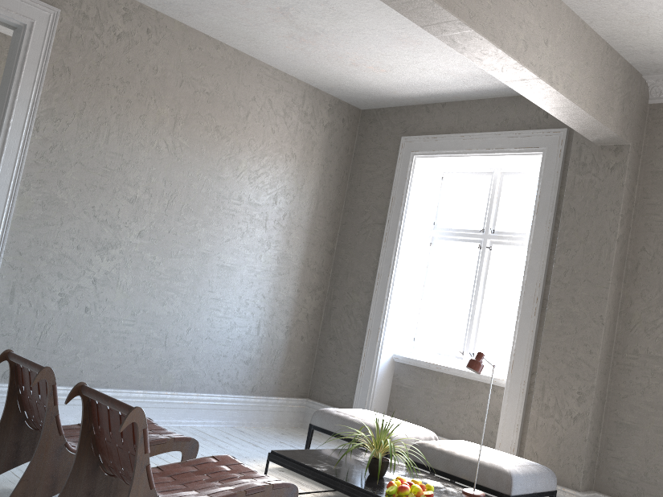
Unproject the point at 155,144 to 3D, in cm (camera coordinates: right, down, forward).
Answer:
(-142, -84, 583)

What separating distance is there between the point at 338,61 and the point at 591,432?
141 inches

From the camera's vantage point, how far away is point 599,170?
516cm

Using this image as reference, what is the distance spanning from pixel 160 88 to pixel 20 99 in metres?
1.12

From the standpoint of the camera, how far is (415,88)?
641cm

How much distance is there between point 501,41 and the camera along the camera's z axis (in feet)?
12.6

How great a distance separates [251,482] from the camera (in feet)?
11.2

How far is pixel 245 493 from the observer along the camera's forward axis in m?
3.23

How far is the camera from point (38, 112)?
5187 millimetres

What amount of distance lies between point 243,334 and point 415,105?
273cm

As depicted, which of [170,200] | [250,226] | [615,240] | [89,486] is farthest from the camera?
[250,226]

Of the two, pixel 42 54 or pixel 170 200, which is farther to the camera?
pixel 170 200

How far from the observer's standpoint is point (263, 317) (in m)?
6.72

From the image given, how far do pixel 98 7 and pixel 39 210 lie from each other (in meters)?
1.58

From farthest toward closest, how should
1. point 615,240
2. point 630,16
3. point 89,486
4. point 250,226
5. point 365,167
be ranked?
1. point 365,167
2. point 250,226
3. point 615,240
4. point 630,16
5. point 89,486

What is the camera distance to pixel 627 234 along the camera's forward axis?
5.09 metres

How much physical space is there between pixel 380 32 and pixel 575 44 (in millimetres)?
1510

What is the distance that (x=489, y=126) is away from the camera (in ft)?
20.4

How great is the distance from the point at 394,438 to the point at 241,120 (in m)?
3.10

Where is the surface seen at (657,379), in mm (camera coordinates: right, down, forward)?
(2240, 903, 4789)

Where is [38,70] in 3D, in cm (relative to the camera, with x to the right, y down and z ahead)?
(-207, -126, 515)

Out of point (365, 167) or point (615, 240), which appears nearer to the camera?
point (615, 240)
